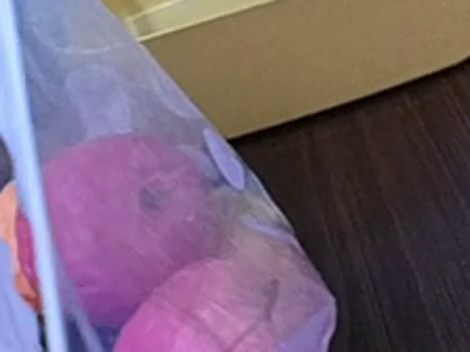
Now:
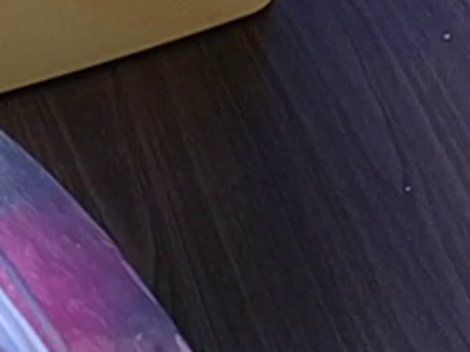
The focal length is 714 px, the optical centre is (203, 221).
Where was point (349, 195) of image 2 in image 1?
out of view
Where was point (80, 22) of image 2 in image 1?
[264, 68]
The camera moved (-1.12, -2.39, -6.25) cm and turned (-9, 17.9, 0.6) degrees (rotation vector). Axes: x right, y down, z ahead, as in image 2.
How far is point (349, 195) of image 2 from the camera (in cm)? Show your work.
Match in image 1: out of view, so can't triangulate
Estimated depth ≈ 47.7 cm
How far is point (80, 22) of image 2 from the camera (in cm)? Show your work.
Match in image 1: (264, 68)
Lens distortion: too large to triangulate
Estimated depth ≈ 44.9 cm
